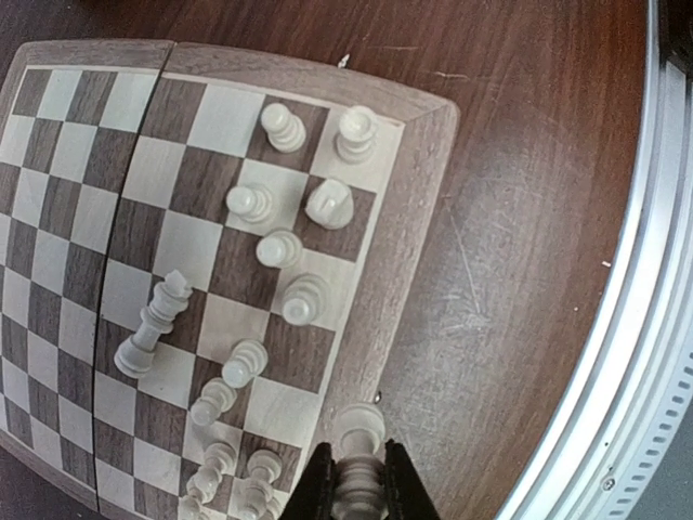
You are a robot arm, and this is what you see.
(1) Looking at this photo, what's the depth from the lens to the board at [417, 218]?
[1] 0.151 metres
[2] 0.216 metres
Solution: 1
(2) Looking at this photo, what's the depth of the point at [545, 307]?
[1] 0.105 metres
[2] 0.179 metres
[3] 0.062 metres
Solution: 2
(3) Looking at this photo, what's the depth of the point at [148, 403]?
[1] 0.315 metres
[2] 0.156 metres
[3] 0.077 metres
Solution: 2
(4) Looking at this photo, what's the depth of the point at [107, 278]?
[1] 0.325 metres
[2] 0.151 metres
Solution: 2
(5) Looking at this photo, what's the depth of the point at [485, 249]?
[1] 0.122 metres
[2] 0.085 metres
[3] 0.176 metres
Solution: 3
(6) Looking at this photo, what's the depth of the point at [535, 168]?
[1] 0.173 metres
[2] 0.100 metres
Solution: 1
